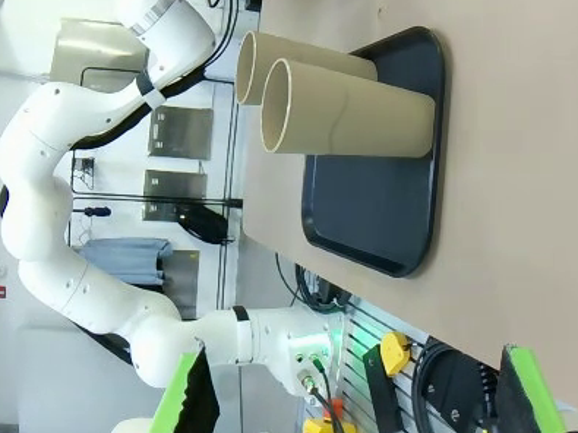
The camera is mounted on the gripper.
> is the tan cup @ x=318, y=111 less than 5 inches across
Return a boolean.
True
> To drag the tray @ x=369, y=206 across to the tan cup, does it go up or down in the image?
up
